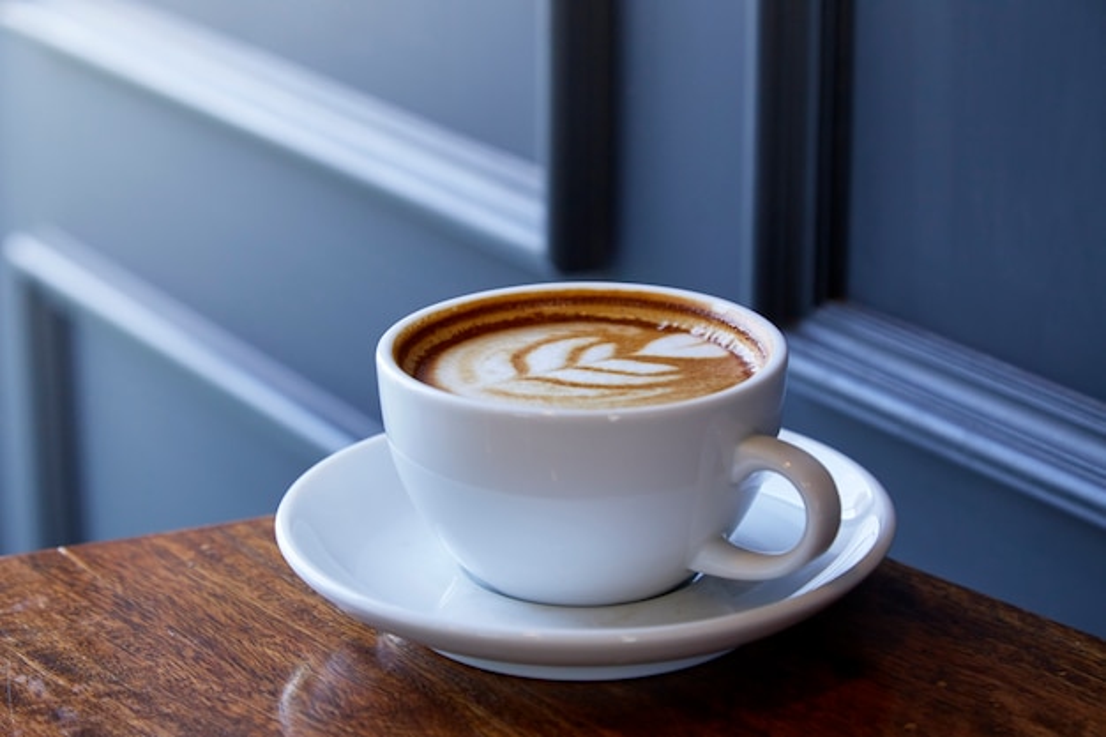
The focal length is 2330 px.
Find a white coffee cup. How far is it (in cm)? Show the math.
Location: (596, 453)
Edges: (384, 410), (833, 485)
Size in the image = √((833 − 384)² + (485 − 410)²) = 455 px
Physical size ≈ 10.8 cm
Depth = focal length × physical size ÷ size in the image = 2330 × 10.8 ÷ 455 = 55.3 cm
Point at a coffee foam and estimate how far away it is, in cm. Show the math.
Location: (580, 350)
Edges: (396, 350), (764, 350)
Size in the image = 764 − 396 = 368 px
Physical size ≈ 9.4 cm
Depth = focal length × physical size ÷ size in the image = 2330 × 9.4 ÷ 368 = 59.5 cm
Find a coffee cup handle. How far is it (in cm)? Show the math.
Location: (811, 501)
Edges: (739, 578), (813, 456)
Size in the image = √((813 − 739)² + (578 − 456)²) = 143 px
Physical size ≈ 3.3 cm
Depth = focal length × physical size ÷ size in the image = 2330 × 3.3 ÷ 143 = 53.8 cm
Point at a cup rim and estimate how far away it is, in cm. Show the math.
Location: (472, 403)
Edges: (377, 354), (787, 347)
Size in the image = √((787 − 377)² + (354 − 347)²) = 410 px
Physical size ≈ 10.2 cm
Depth = focal length × physical size ÷ size in the image = 2330 × 10.2 ÷ 410 = 58.0 cm
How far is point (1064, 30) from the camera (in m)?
0.652
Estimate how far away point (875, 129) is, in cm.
72.6
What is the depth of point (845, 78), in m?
0.734
